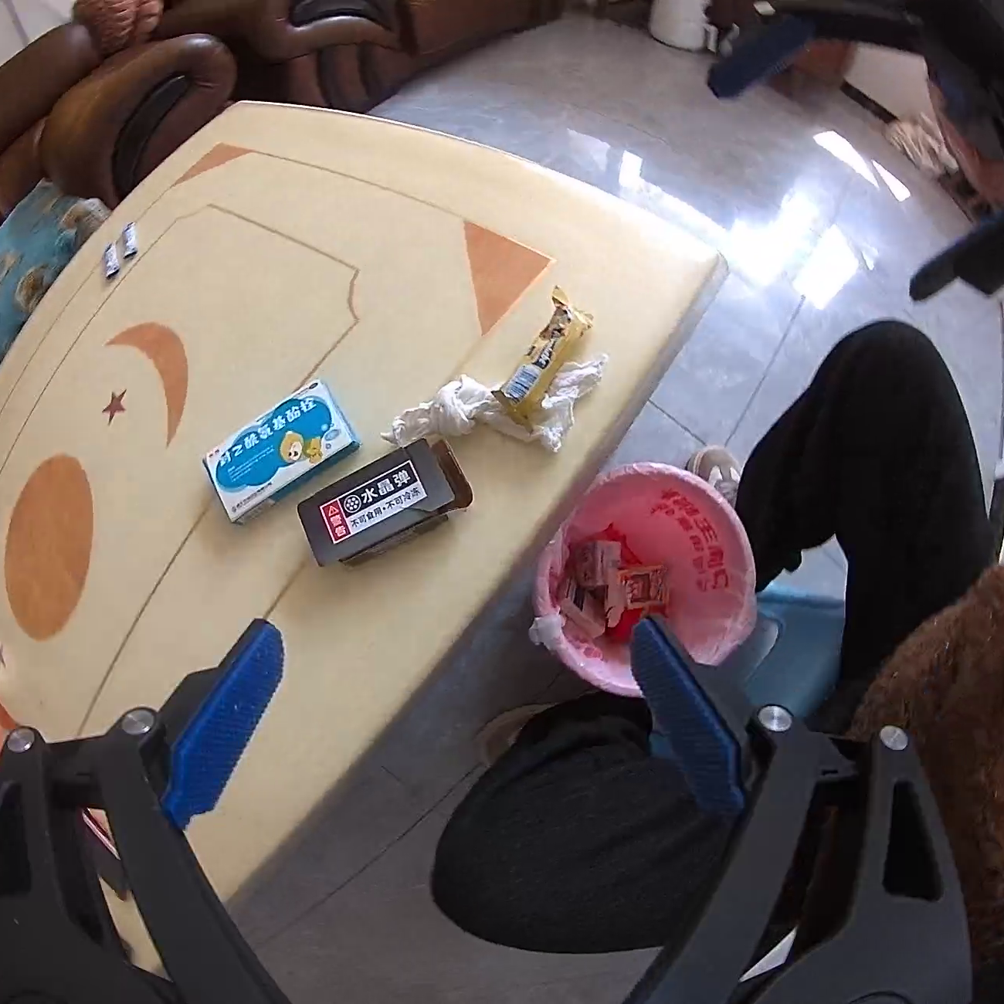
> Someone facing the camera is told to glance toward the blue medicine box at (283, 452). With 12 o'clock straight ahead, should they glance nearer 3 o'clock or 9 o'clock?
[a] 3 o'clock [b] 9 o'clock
a
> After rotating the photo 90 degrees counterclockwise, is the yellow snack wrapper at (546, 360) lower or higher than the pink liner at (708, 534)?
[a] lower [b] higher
a
